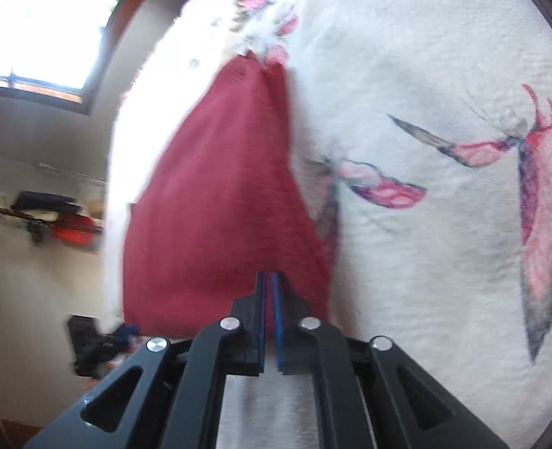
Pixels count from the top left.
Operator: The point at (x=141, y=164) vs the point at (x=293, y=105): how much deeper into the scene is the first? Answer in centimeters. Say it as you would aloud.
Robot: forty centimetres
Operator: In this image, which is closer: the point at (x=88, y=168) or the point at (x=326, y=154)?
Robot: the point at (x=326, y=154)
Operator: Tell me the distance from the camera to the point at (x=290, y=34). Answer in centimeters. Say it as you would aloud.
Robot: eighteen centimetres
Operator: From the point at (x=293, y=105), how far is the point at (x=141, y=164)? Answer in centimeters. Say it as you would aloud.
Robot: fifty-seven centimetres
